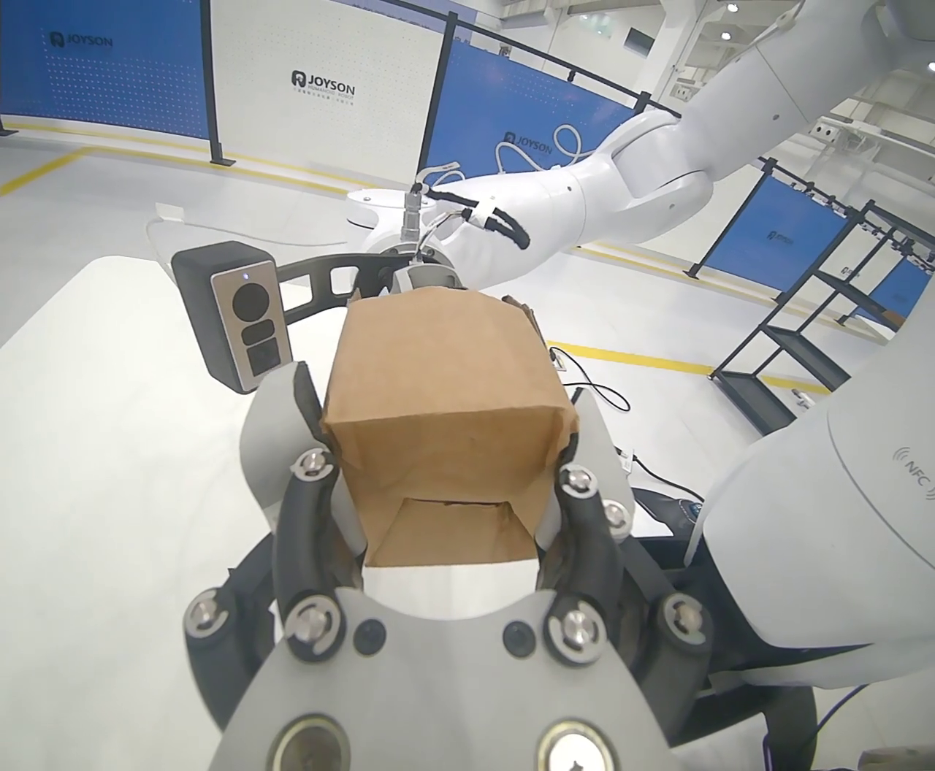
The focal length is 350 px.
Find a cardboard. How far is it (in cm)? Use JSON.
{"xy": [449, 418], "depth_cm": 9.4}
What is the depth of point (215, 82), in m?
2.048
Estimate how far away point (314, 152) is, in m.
2.456
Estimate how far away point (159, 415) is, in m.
0.332
